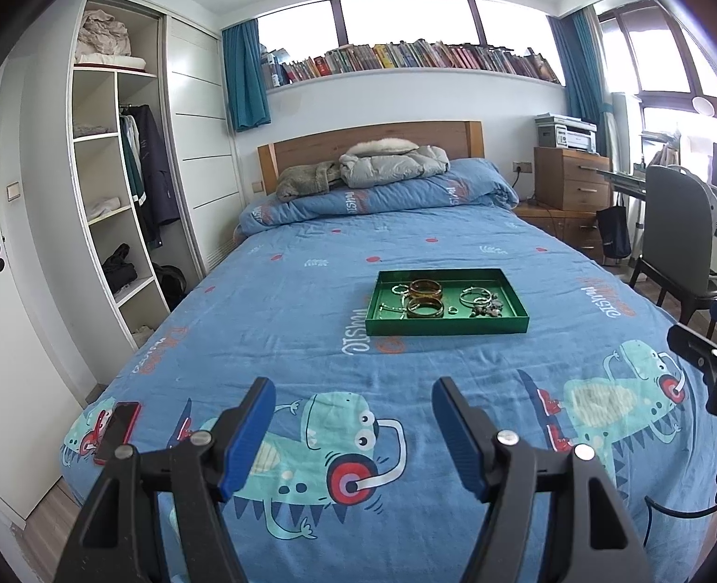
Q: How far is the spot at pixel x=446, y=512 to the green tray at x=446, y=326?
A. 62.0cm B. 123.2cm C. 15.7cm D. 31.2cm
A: D.
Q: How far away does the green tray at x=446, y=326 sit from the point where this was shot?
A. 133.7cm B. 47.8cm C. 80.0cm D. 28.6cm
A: B.
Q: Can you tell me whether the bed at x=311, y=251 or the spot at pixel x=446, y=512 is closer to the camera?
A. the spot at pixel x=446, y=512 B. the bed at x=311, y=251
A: A.
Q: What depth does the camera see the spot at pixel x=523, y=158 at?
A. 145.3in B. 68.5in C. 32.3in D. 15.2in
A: B.
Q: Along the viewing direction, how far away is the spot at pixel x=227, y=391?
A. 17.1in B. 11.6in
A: A.
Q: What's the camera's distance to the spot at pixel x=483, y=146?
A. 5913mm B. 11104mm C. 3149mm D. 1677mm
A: D.
